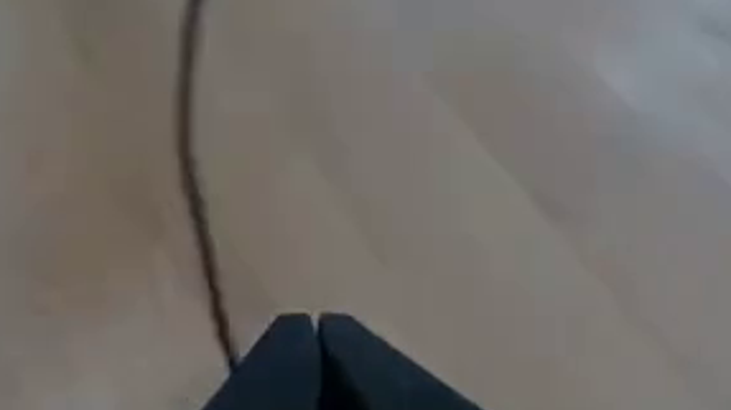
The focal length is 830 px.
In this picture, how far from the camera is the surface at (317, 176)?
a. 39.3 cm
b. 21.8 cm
b. 21.8 cm
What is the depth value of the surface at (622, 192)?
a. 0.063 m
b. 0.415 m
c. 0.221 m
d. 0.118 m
c. 0.221 m
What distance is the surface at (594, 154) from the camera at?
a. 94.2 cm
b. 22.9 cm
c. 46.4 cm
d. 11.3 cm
b. 22.9 cm
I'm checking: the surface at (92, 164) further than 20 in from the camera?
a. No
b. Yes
a. No
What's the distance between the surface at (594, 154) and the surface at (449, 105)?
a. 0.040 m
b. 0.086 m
a. 0.040 m
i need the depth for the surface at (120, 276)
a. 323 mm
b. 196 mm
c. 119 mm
b. 196 mm
